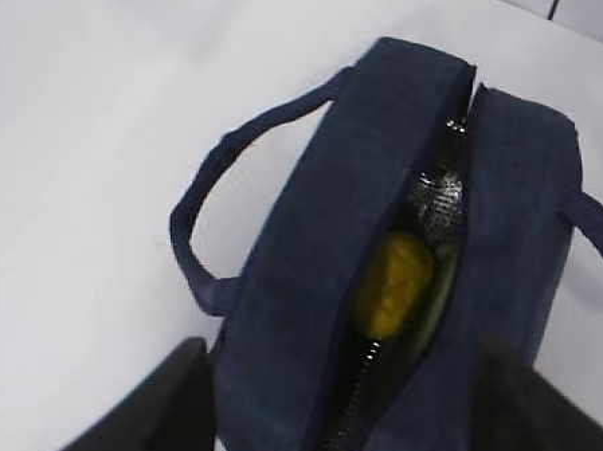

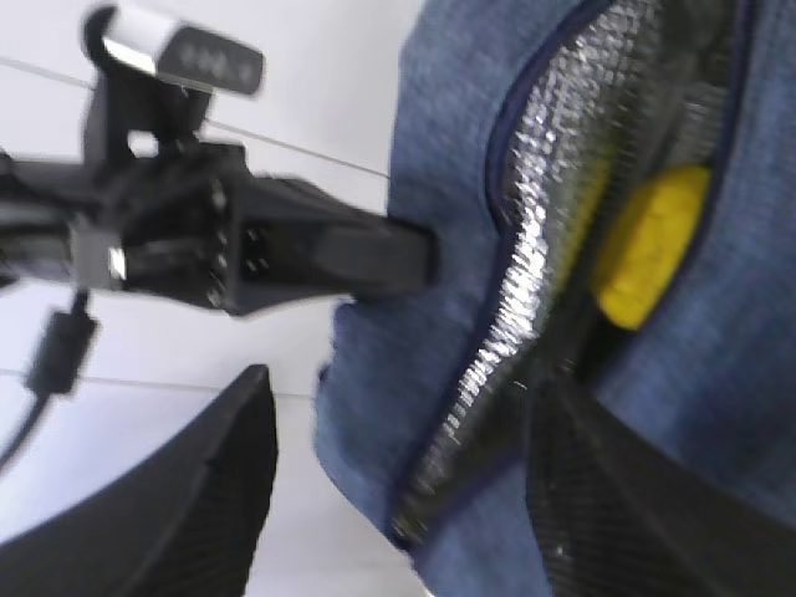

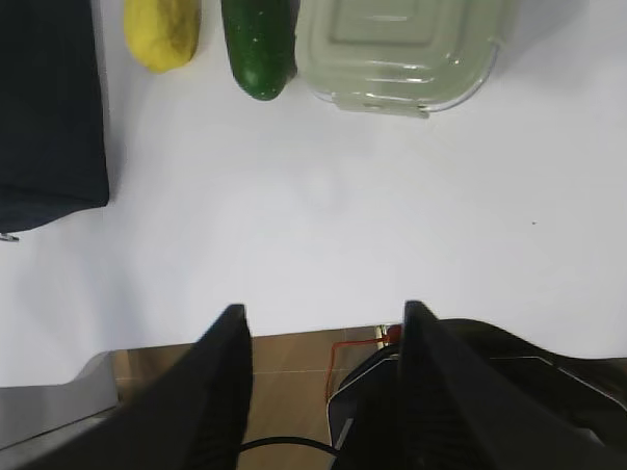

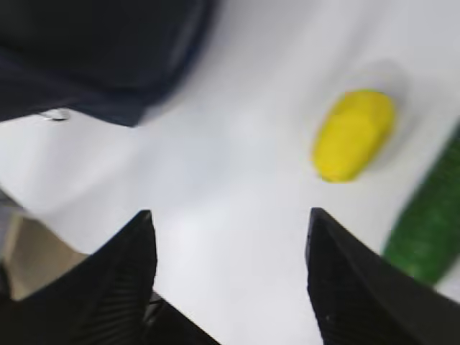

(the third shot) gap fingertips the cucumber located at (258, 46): 23.0 centimeters
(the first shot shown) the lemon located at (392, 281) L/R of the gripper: Right
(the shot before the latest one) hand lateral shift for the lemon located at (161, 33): Left by 10.3 centimeters
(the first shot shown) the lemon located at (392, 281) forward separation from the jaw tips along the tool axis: 23.3 centimeters
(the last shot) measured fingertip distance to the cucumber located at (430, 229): 15.2 centimeters
